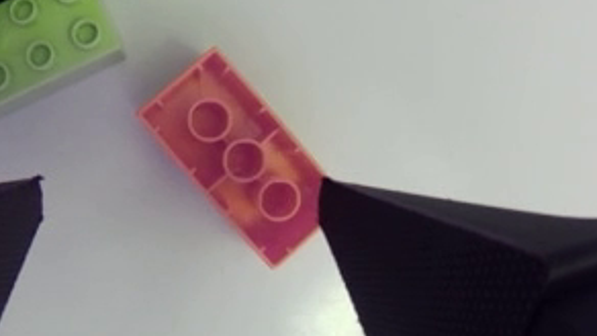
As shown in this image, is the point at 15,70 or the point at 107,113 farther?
the point at 107,113

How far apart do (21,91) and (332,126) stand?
0.10 metres

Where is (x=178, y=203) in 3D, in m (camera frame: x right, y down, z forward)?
(-0.040, 0.013, 0.155)

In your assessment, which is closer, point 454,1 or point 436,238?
point 436,238

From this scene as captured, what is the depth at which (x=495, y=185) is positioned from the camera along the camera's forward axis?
0.611ft

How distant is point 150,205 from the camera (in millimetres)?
152

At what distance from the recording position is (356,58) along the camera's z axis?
167 mm

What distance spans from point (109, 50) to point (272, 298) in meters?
0.10

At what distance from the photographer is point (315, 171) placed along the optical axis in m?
0.14

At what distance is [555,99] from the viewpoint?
194 mm

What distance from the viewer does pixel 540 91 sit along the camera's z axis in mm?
191

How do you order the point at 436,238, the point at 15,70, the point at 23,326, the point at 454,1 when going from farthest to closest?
the point at 454,1, the point at 23,326, the point at 15,70, the point at 436,238

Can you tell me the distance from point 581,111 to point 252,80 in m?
0.16

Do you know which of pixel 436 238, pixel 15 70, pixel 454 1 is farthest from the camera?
pixel 454 1

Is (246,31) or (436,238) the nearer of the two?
(436,238)

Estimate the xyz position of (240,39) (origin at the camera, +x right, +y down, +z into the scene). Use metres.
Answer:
(-0.020, -0.044, 0.156)

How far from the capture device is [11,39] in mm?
119

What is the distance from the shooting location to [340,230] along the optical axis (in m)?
0.11

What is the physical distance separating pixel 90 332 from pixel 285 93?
111 mm

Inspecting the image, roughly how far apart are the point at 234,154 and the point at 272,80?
0.04 m

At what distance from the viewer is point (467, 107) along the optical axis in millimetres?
181

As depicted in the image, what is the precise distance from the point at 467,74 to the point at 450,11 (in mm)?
26

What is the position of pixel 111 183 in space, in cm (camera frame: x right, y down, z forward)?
(-6.2, 0.7, 14.9)
